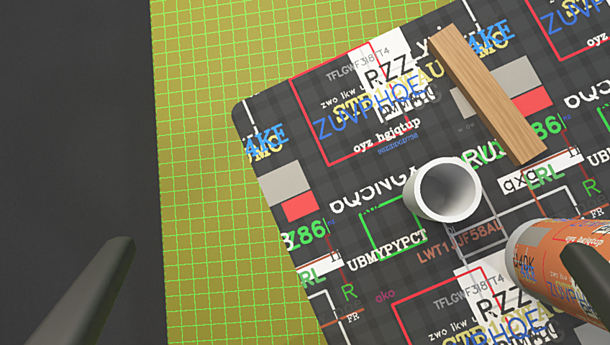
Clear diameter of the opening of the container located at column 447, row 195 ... 0.03 m
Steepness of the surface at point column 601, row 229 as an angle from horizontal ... 90 degrees
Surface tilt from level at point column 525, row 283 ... 90 degrees
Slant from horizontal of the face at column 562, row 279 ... 90 degrees
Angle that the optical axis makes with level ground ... 82 degrees
